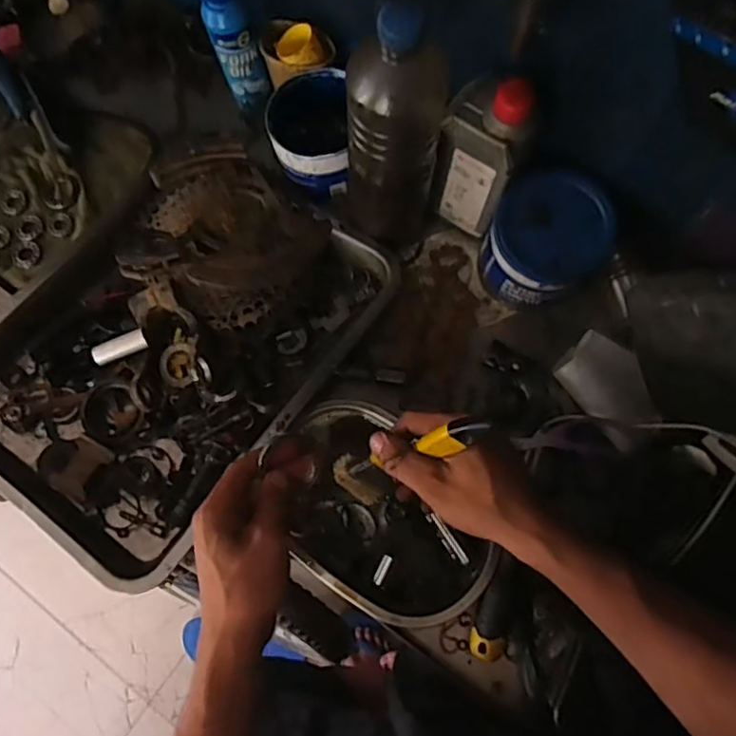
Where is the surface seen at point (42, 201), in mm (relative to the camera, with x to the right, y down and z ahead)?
(-361, -183, 670)

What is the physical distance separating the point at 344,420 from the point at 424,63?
0.305 m

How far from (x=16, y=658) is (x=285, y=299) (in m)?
1.207

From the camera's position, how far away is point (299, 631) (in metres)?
0.817

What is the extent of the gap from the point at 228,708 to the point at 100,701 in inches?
45.59

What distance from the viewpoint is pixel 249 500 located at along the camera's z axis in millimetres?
451

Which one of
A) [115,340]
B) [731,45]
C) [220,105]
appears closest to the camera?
[731,45]

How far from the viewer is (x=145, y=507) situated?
0.539 metres

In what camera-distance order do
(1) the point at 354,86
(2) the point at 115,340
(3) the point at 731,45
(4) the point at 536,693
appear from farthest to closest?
(2) the point at 115,340, (4) the point at 536,693, (1) the point at 354,86, (3) the point at 731,45

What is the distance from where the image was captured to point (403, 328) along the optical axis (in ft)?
2.059

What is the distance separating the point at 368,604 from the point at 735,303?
0.366m

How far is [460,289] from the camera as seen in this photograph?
2.121ft

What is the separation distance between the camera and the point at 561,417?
0.594 meters

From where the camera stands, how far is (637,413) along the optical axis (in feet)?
1.955

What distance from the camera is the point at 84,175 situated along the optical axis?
2.221ft

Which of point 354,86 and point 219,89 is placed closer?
point 354,86

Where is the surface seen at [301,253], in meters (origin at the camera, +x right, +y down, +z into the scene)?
(-0.066, -0.111, 0.603)

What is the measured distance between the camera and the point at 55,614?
131.1 centimetres

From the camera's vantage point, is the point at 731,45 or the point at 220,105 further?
the point at 220,105

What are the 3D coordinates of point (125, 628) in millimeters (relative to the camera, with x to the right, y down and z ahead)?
(-546, 587, 1330)

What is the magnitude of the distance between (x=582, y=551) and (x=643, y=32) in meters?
0.355

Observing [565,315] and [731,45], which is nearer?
[731,45]

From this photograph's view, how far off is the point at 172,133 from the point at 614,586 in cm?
63.3
